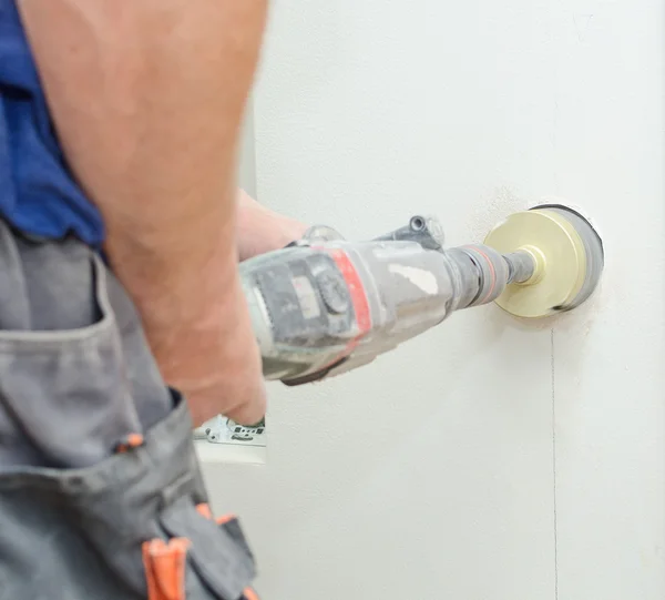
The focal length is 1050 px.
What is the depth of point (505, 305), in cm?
77.8
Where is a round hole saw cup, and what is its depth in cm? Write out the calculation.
Location: (551, 260)
Opposite edges: (550, 204), (550, 315)
Apparent size = 315 - 204 = 111 px
Real size: about 7.9 cm
Depth = focal length * real size / apparent size = 1050 * 7.9 / 111 = 74.7 cm
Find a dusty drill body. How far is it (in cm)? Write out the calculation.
Location: (365, 296)
Opposite edges: (254, 323), (527, 254)
Apparent size = sqrt((527 - 254)^2 + (323 - 254)^2) = 282 px
Real size: about 15.4 cm
Depth = focal length * real size / apparent size = 1050 * 15.4 / 282 = 57.3 cm
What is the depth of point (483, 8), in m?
0.752
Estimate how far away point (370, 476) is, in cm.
86.4
